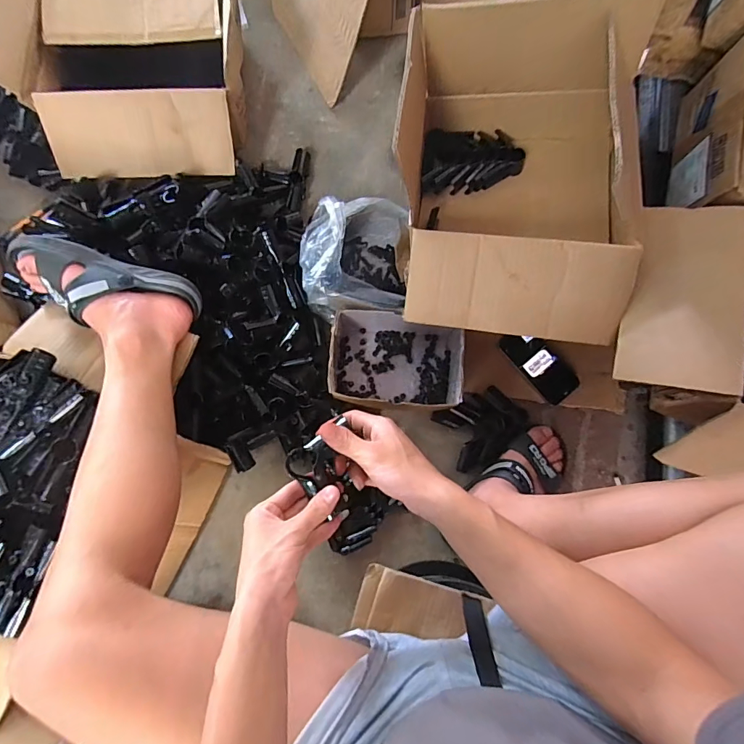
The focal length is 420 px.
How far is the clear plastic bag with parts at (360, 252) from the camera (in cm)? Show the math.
Edges: (330, 196), (330, 322)
Physical size: about 21.5 cm
Size in pixels = 322 - 196 = 126 px
Distance from the camera = focal length * physical size / size in pixels = 420 * 21.5 / 126 = 71.7 cm
